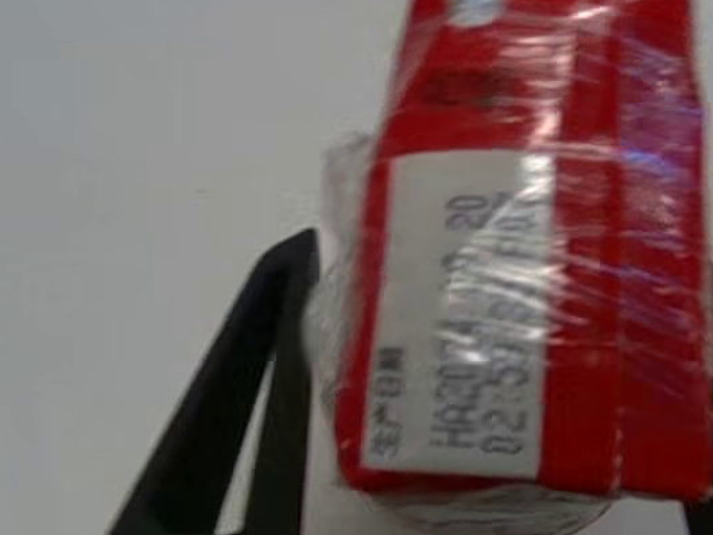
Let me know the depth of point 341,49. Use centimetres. 17.5
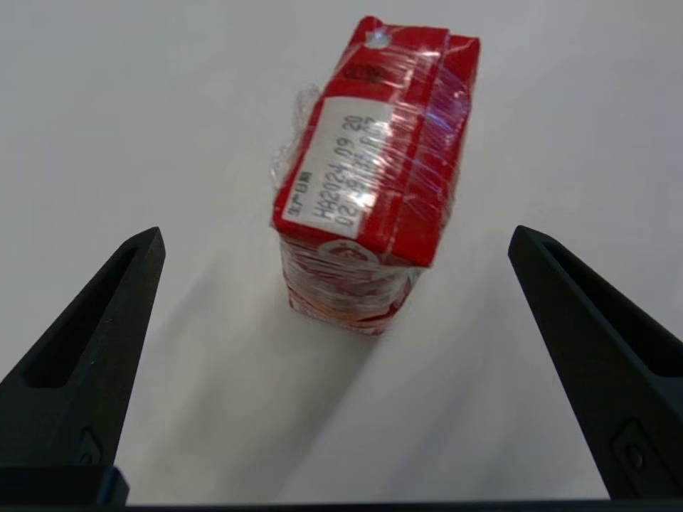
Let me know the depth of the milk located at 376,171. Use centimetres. 8.4
